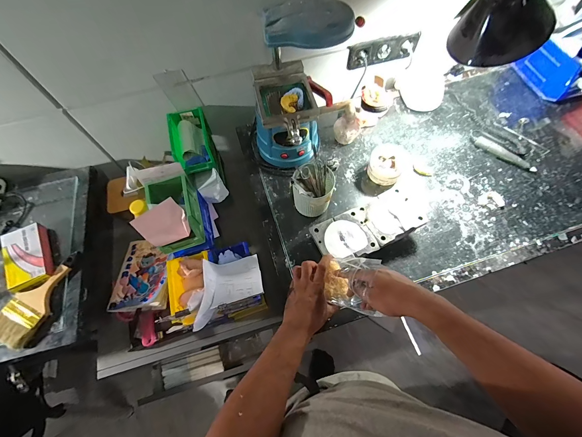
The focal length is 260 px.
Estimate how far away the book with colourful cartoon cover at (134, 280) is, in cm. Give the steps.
Opposite edges: (136, 240), (135, 310)
Real size ≈ 19.9 cm
Size in the image = sqrt((136 - 135)^2 + (310 - 240)^2) = 70 px
Depth = focal length * real size / size in the image = 260 * 19.9 / 70 = 73.9 cm
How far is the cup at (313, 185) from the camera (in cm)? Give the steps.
Opposite edges: (314, 159), (314, 217)
Real size ≈ 14.3 cm
Size in the image = 217 - 159 = 58 px
Depth = focal length * real size / size in the image = 260 * 14.3 / 58 = 64.1 cm
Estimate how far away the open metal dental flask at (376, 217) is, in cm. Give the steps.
Opposite edges: (319, 251), (424, 199)
Real size ≈ 28.3 cm
Size in the image = sqrt((424 - 319)^2 + (251 - 199)^2) = 117 px
Depth = focal length * real size / size in the image = 260 * 28.3 / 117 = 62.9 cm
